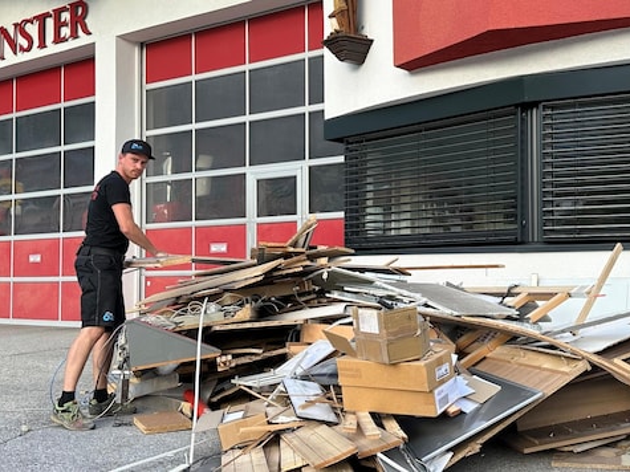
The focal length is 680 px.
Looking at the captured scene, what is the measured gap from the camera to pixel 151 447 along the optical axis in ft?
13.5

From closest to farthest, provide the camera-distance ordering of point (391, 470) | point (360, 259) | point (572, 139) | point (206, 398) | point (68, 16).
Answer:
point (391, 470) → point (206, 398) → point (572, 139) → point (360, 259) → point (68, 16)

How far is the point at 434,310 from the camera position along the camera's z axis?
4.14m

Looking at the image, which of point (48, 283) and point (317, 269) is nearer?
point (317, 269)

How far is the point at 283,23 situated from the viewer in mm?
9522

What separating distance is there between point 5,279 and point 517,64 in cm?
1049

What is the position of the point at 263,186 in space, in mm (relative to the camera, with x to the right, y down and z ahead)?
(-723, -698, 9646)

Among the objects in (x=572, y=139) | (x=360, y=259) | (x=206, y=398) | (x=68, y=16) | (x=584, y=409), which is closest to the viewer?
(x=584, y=409)

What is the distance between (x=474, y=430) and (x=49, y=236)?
412 inches

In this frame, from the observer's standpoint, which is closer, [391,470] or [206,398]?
[391,470]

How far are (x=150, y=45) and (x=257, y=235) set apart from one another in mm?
3835

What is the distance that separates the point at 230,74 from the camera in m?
10.1

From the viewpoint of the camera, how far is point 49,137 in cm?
1240

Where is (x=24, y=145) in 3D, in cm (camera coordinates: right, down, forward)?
(-532, -167, 1284)

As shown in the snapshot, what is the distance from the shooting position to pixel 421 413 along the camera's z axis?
3295 millimetres

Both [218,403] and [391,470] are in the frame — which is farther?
[218,403]

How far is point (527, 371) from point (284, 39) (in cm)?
687

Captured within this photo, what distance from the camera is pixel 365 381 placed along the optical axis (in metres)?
3.41

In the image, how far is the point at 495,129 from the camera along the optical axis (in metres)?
6.35

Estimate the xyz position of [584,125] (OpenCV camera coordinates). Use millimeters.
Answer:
(2362, -972, 5878)

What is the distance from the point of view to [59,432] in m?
4.53

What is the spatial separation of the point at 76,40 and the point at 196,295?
7.84 meters

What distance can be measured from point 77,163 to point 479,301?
30.3ft
